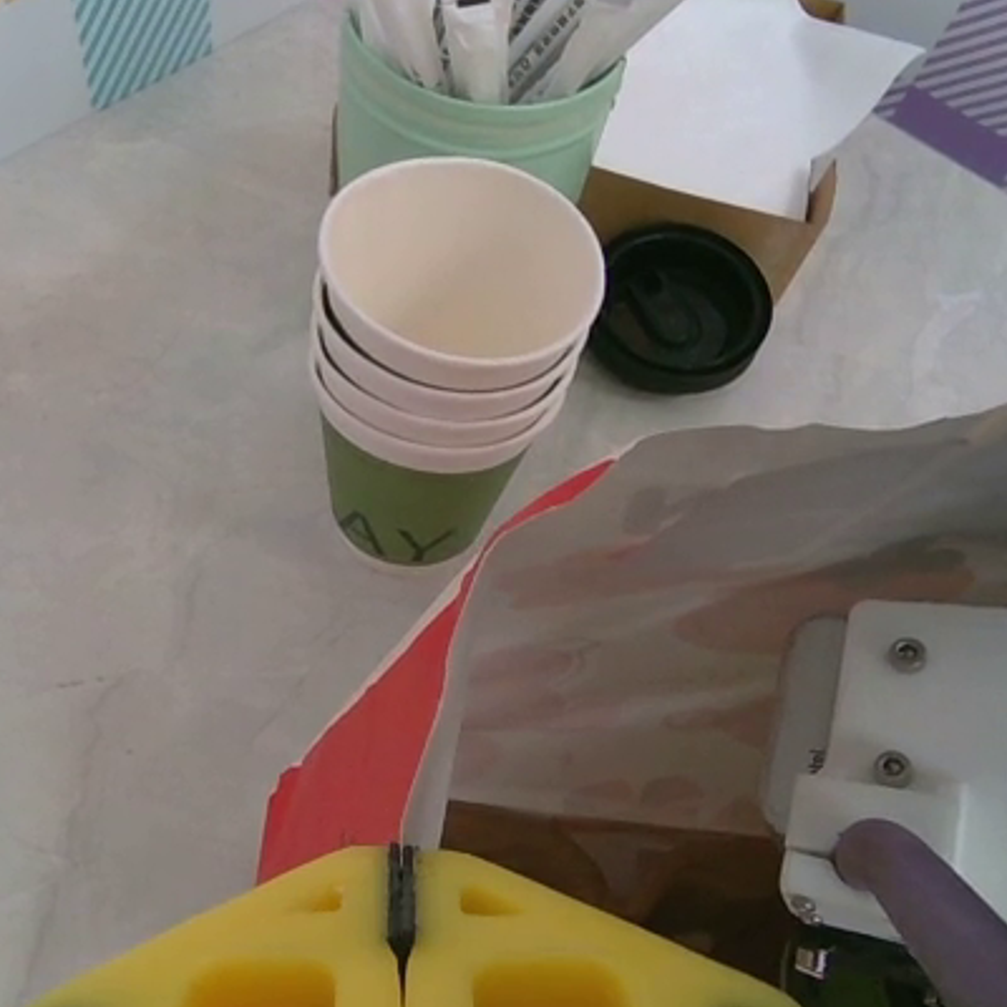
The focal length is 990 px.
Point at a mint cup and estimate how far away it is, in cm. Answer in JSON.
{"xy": [409, 504], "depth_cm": 35.9}
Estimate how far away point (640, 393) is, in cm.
48.6
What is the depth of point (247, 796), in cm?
36.8
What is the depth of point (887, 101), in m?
0.690
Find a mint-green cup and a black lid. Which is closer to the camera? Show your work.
Mint-green cup: pixel (393, 122), depth ≈ 35.6 cm
Black lid: pixel (683, 323), depth ≈ 48.7 cm
Comparison: 35.6 < 48.7
Answer: mint-green cup
